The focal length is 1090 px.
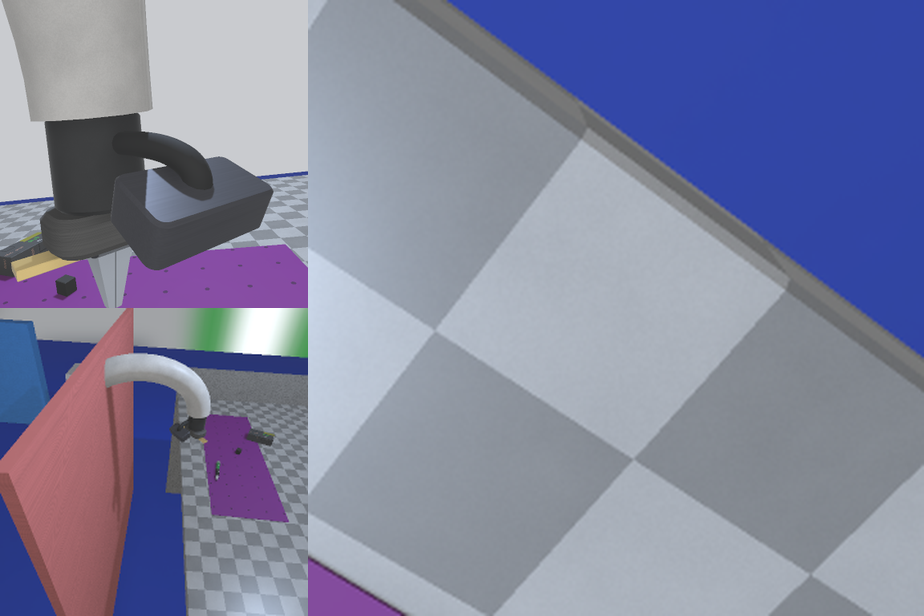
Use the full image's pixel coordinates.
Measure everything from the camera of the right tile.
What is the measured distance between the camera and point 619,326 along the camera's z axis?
198 millimetres

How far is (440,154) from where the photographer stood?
18.2 centimetres

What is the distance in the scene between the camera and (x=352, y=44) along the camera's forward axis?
174 mm

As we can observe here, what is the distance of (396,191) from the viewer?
7.24 inches

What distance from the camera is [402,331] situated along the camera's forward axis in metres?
0.194

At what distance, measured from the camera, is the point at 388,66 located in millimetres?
176

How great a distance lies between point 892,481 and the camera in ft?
0.716
